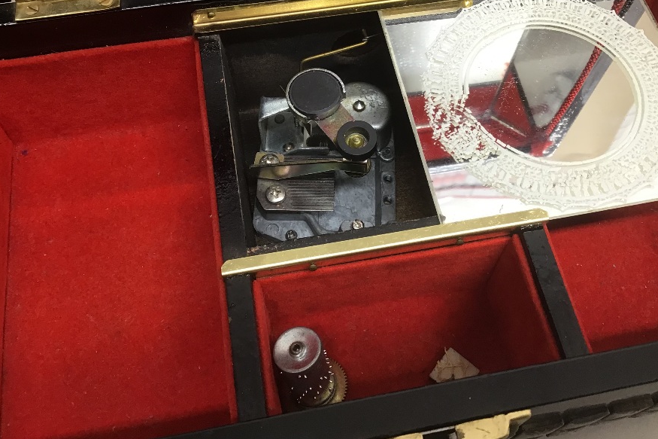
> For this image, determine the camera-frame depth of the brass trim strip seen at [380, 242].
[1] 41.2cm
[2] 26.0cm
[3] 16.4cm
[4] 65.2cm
2
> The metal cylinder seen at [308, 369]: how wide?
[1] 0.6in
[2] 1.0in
1
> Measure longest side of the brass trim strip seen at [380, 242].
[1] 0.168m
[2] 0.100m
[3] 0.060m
2
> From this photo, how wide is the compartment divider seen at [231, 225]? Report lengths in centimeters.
0.9cm
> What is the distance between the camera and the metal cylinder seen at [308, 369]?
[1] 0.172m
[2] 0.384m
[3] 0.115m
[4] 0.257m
4
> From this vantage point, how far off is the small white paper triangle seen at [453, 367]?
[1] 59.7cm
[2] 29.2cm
2
